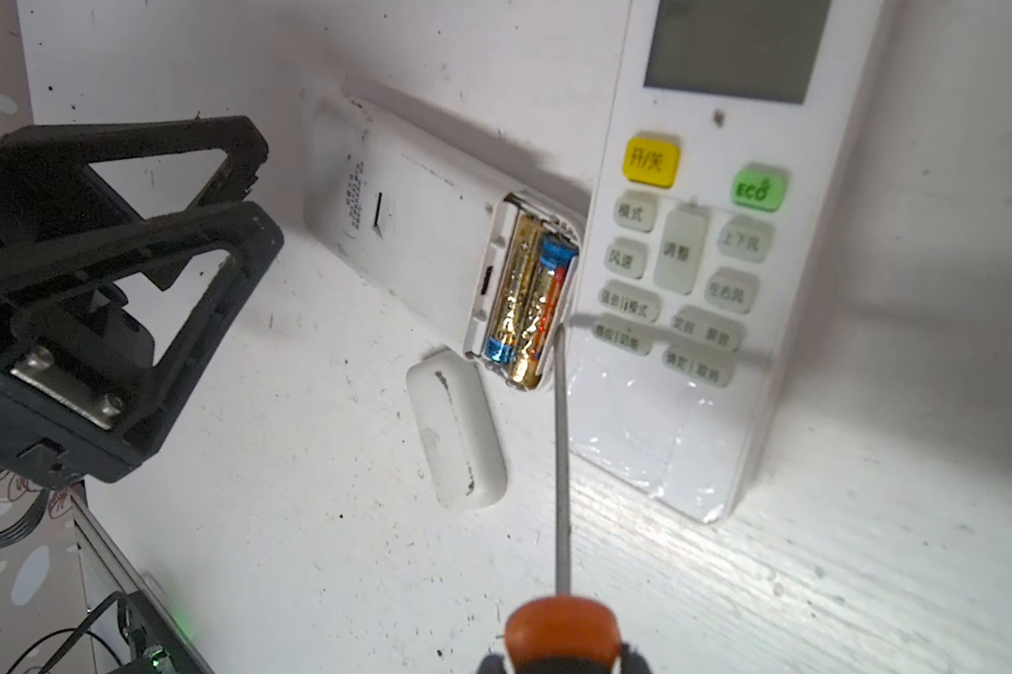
Check the length of the battery cover at [456, 435]. Reply in plain English. The length of the battery cover at [456, 435] is about 2.1 inches.
checking depth order, the battery cover at [456, 435] or the screwdriver at [561, 460] nearer the camera? Reply in plain English. In the comparison between the battery cover at [456, 435] and the screwdriver at [561, 460], the closer to the camera is the screwdriver.
What's the spatial distance between the battery cover at [456, 435] and the screwdriver at [561, 460]? Reply in plain English. The segment joining the battery cover at [456, 435] and the screwdriver at [561, 460] has a length of 2.7 inches.
